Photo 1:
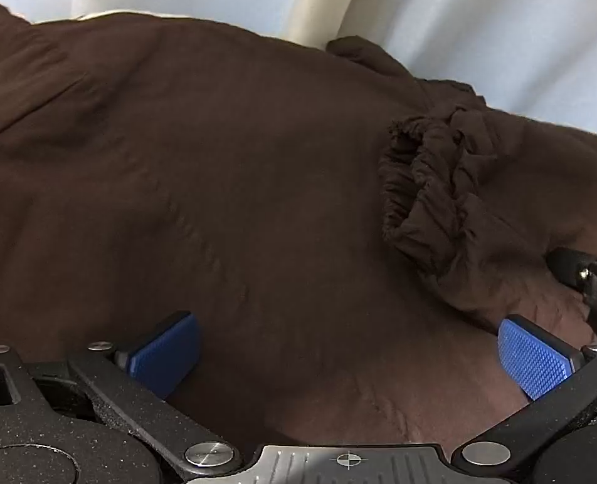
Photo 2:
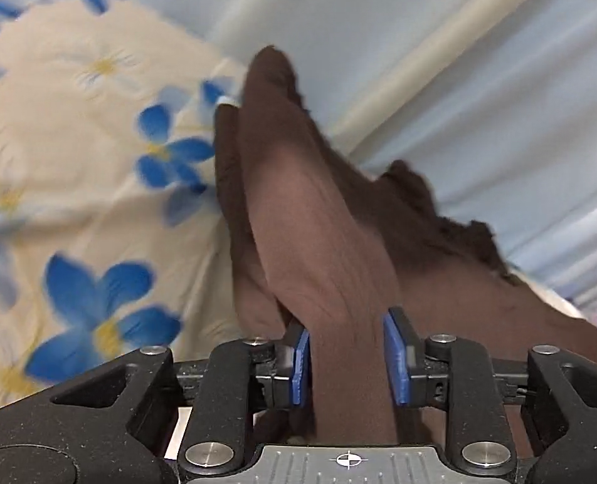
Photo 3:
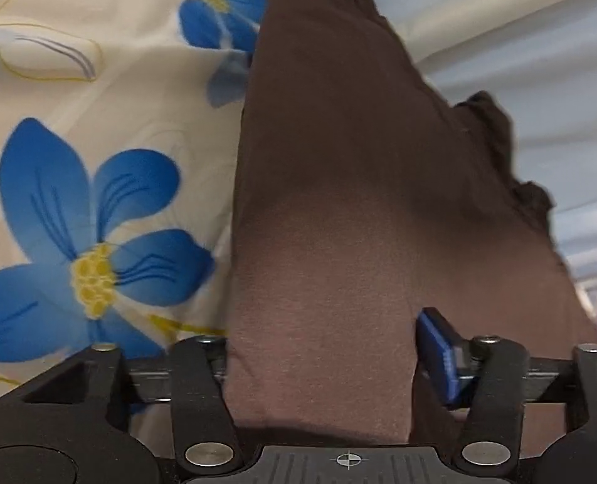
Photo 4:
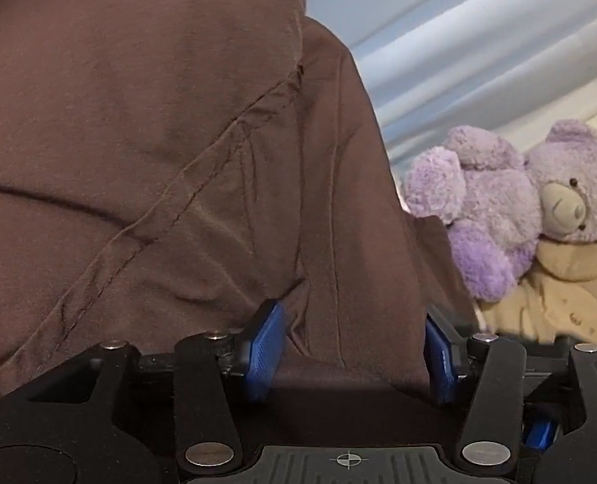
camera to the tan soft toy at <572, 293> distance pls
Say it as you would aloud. sixty-two centimetres
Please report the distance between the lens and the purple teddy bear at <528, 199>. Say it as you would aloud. sixty-three centimetres
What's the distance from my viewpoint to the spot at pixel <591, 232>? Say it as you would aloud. sixty centimetres
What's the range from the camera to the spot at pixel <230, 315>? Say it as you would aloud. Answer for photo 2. thirty-two centimetres
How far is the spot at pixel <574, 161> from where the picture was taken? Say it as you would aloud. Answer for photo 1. thirty-one centimetres
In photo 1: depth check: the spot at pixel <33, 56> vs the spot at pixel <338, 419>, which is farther the spot at pixel <33, 56>
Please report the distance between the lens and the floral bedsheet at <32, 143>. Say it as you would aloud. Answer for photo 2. twenty-nine centimetres
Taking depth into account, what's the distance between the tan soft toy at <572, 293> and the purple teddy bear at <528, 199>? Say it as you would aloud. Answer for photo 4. sixteen centimetres
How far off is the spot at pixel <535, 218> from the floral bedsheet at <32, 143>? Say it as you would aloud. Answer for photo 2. seventy-eight centimetres
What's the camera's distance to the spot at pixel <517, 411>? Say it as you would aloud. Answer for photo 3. seven centimetres
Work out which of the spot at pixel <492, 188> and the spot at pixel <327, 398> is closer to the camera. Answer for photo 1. the spot at pixel <327, 398>
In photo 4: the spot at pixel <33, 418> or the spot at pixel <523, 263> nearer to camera the spot at pixel <33, 418>
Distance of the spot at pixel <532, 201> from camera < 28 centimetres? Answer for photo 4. no
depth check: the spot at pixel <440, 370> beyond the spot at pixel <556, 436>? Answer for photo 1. yes
